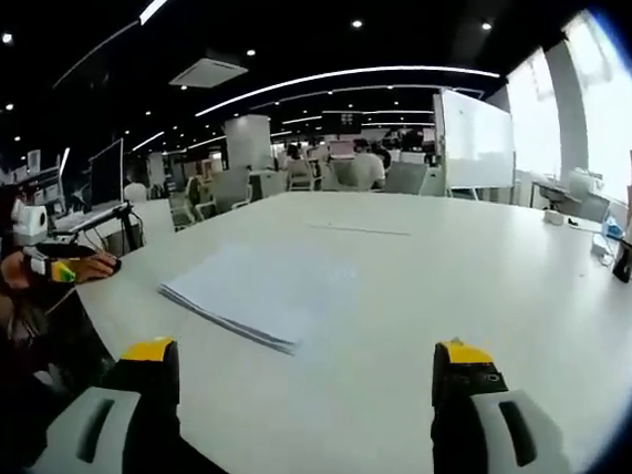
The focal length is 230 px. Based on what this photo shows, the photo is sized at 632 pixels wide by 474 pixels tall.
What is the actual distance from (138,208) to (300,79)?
3.746 m

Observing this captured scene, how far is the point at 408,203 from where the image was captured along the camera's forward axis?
0.888m

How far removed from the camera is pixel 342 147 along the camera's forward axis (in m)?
3.160

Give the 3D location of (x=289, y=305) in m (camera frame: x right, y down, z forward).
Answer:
(-0.037, 0.095, 0.315)

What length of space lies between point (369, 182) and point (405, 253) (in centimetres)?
211.8

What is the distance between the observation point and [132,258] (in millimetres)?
520

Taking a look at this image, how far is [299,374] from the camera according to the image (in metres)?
0.202

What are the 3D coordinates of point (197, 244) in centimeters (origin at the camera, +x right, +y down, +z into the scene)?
(-33.2, 1.9, 59.6)

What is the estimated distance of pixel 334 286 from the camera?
0.360 m

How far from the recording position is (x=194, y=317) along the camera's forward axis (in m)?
0.290

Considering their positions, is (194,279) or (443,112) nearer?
(194,279)

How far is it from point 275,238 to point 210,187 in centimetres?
250.9

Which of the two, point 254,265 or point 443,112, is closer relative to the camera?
point 254,265

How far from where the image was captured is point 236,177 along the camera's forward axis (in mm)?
2560

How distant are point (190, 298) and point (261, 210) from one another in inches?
25.24

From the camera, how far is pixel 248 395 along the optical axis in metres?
0.175

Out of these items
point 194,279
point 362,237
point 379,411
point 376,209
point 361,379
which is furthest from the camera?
point 376,209

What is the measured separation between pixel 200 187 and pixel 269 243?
8.049 feet

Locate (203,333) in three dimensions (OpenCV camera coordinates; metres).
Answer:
(-0.145, 0.126, 0.259)

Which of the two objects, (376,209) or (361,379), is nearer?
(361,379)

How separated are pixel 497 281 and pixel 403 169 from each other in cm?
116.4

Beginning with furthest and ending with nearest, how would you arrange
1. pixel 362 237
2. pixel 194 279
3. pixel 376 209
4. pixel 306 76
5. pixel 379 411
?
pixel 306 76
pixel 376 209
pixel 362 237
pixel 194 279
pixel 379 411

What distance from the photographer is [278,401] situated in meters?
0.171
